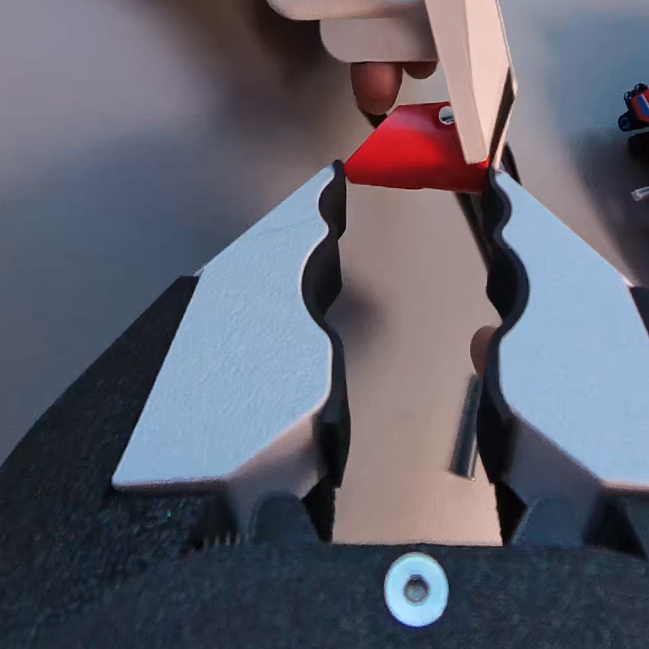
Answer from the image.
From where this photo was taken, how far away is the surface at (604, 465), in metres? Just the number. 0.064
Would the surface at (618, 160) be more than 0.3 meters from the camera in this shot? No.
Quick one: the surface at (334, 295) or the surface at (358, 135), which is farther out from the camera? surface at (358, 135)
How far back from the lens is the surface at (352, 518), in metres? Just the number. 0.168
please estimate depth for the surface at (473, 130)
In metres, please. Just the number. 0.118
